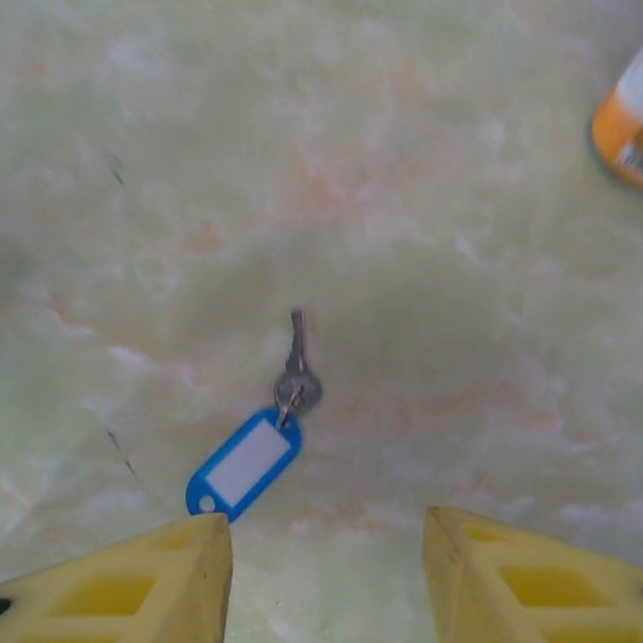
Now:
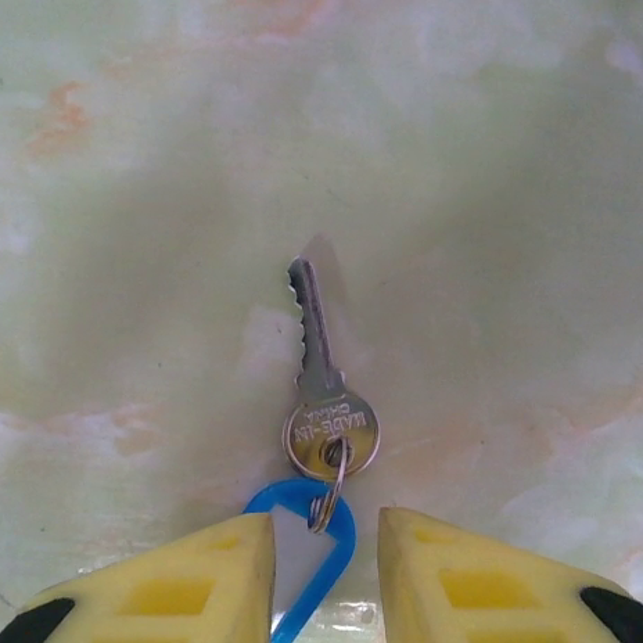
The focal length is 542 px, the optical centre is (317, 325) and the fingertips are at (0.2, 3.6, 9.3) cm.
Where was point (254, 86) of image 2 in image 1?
[291, 235]
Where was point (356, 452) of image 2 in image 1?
[308, 402]
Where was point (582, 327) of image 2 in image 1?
[433, 365]
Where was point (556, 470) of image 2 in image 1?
[413, 435]
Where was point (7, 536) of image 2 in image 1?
[129, 415]
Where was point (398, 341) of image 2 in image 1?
[338, 354]
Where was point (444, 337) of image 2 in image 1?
[361, 356]
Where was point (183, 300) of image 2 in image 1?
[240, 319]
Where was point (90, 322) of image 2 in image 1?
[196, 322]
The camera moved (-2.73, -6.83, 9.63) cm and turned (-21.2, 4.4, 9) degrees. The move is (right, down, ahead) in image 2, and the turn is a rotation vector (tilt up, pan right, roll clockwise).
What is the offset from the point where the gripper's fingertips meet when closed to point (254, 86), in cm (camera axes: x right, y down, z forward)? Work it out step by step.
Same point in image 1: (291, 235)
Lens distortion: small
With the camera's turn undone = (291, 235) rotated by (21.2, -4.4, -9) degrees = (208, 13)
Shift in y = 13 - 86 = -73 px
Pixels from centre = 13 - 325 = -312 px
Depth = (focal length * move down - pixels from centre * move ahead) / shift = (542 * (-6.83) - (-312) * 9.63) / (-73) = (-3701.86 - (-3004.56)) / (-73) = -697.3 / (-73) = 9.6 cm
Right of the camera = (x - centre x) * depth / focal length = (254 - 317) * 9.6 / 542 = -1.1 cm
Down from the camera = (y - centre y) * depth / focal length = (86 - 325) * 9.6 / 542 = -4.2 cm
From the fingertips = (right, down, depth) - fingertips = (-1.1, -4.2, 9.6) - (0.2, 3.6, 9.3) = (-1.3, -7.8, 0.3) cm
Between the fingers? no
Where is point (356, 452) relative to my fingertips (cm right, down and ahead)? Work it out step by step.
Same point in image 1: (308, 402)
Lens distortion: small
With the camera's turn undone = (308, 402) rotated by (21.2, -4.4, -9) degrees = (262, 203)
Shift in y = 203 - 452 = -249 px
Pixels from centre = 203 - 325 = -122 px
Depth = (focal length * move down - pixels from centre * move ahead) / shift = (542 * (-6.83) - (-122) * 9.63) / (-249) = (-3701.86 - (-1174.86)) / (-249) = -2527 / (-249) = 10.1 cm
Right of the camera = (x - centre x) * depth / focal length = (356 - 317) * 10.1 / 542 = 0.7 cm
Down from the camera = (y - centre y) * depth / focal length = (452 - 325) * 10.1 / 542 = 2.4 cm
From the fingertips = (right, down, depth) - fingertips = (0.7, 2.4, 10.1) - (0.2, 3.6, 9.3) = (0.5, -1.2, 0.8) cm
Between the fingers? maybe
